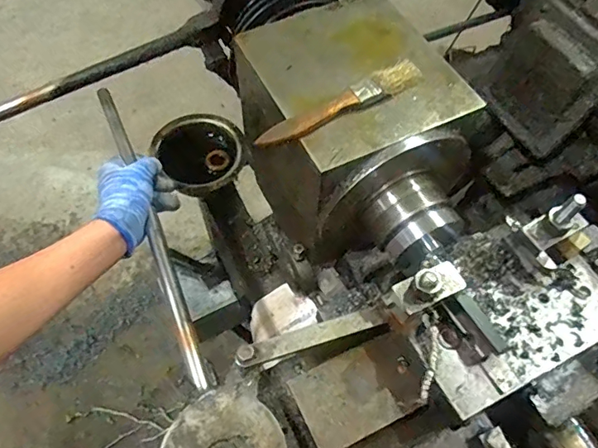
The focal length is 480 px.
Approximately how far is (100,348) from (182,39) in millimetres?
1041

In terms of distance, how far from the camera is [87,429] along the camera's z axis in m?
1.223

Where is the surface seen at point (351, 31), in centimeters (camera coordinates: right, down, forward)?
(4.8, -17.7, 44.3)

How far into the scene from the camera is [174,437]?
1.280 ft

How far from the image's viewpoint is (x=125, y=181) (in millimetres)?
500

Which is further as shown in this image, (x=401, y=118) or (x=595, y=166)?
(x=595, y=166)

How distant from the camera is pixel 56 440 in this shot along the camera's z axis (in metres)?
1.217

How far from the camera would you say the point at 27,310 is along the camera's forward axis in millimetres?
403

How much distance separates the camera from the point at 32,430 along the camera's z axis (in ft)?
4.025

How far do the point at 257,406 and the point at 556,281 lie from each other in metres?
0.278

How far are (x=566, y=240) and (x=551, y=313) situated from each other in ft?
0.212

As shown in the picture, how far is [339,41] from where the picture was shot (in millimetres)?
436

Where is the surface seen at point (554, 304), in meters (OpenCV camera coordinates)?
(0.217, 0.068, 0.422)

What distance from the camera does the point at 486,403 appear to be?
37.9 centimetres

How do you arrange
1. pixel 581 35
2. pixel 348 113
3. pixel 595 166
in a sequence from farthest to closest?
1. pixel 595 166
2. pixel 581 35
3. pixel 348 113

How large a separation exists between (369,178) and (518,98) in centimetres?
29.4

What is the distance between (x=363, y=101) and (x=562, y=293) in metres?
0.239

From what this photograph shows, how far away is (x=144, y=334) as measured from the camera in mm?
1349

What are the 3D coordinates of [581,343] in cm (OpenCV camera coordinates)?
(22.9, 9.7, 40.5)

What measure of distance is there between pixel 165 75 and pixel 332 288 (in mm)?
1522

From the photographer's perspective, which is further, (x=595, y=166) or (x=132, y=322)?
(x=132, y=322)

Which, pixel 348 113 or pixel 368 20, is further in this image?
pixel 368 20

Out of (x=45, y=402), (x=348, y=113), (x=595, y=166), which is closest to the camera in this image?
(x=348, y=113)
